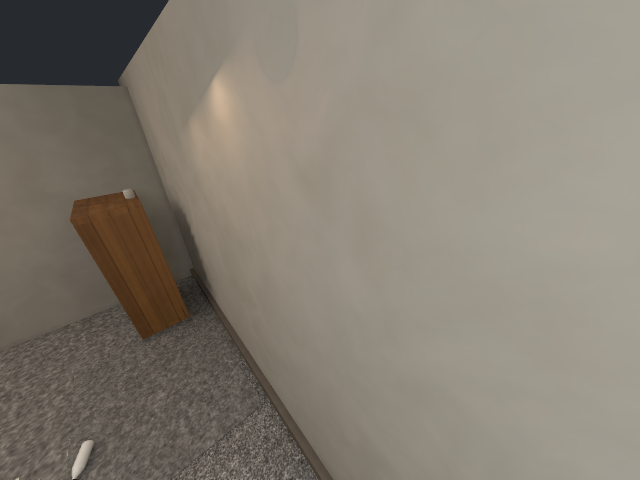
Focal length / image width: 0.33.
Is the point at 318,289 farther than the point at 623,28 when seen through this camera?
Yes

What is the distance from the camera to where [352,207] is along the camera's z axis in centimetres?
47.1

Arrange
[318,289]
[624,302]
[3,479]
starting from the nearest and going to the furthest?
1. [624,302]
2. [318,289]
3. [3,479]

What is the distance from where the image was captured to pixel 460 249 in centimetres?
33.4

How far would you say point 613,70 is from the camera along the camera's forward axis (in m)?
0.19

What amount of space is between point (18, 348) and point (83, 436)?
1.50m

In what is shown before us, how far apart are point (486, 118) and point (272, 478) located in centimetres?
202.8

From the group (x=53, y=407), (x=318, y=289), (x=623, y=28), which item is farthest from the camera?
(x=53, y=407)

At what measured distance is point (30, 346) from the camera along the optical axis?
2313 millimetres

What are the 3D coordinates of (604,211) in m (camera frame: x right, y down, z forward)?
(0.267, -0.027, 0.219)

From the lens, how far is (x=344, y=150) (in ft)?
1.43

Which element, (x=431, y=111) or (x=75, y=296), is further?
(x=75, y=296)

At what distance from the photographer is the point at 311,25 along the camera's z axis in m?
0.40

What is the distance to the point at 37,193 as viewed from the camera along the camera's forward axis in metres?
2.07

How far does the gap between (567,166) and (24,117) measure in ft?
10.63

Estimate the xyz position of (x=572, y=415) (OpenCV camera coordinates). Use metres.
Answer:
(0.322, 0.224, 0.297)

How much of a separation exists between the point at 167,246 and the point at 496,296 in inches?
132.55

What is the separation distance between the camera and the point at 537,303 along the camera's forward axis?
0.28 meters

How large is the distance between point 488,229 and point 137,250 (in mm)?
2485

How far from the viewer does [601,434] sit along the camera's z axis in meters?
0.28

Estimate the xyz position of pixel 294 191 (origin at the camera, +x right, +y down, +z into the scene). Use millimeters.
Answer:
(-67, -128, 614)

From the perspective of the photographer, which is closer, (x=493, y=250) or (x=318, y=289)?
(x=493, y=250)

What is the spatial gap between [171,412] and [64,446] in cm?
66.4
